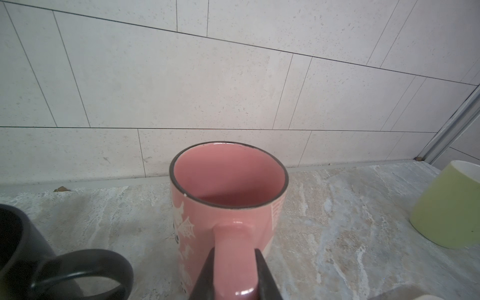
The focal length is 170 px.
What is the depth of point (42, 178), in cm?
24.6
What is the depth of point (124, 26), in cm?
19.3
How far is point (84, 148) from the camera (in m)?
0.246
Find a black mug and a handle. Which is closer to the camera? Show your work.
Black mug: at (37, 273), depth ≈ 9.1 cm
Handle: at (235, 276), depth ≈ 5.9 cm
Depths: 5.9 < 9.1
Answer: handle
